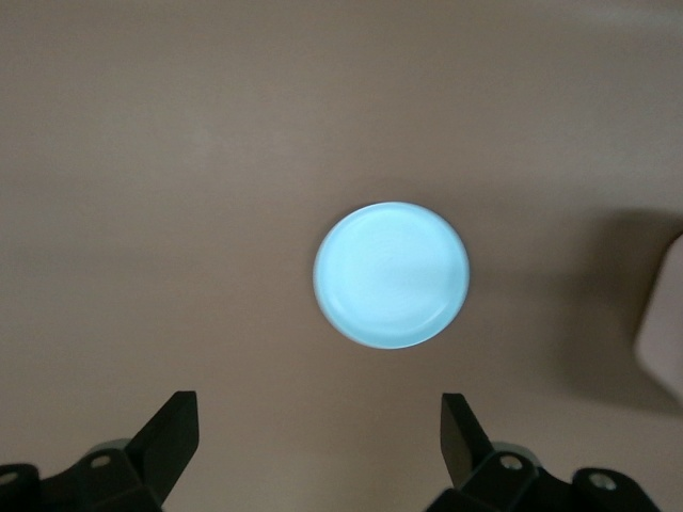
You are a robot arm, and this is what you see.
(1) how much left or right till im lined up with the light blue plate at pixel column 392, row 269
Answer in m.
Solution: right: 0.069
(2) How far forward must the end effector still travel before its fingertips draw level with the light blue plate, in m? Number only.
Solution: 0.358
